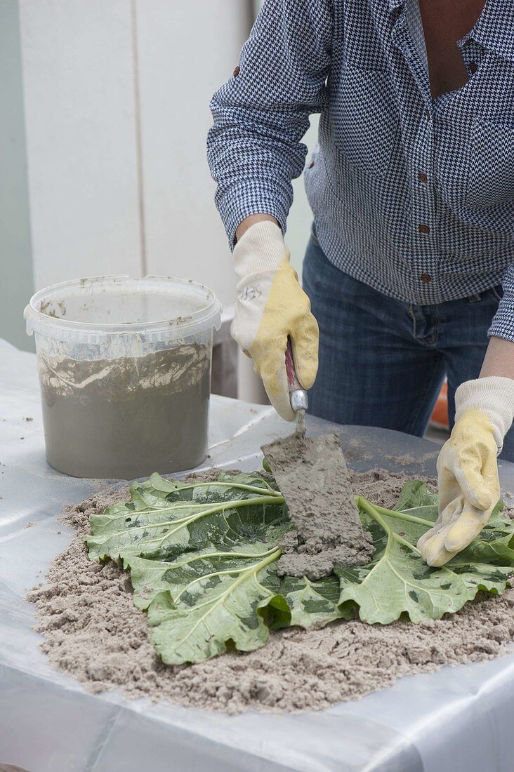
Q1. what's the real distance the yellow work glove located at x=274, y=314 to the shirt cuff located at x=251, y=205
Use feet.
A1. 0.5 ft.

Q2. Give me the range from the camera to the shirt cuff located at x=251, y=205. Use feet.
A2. 4.7 ft.

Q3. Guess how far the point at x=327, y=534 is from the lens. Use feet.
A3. 4.2 ft.

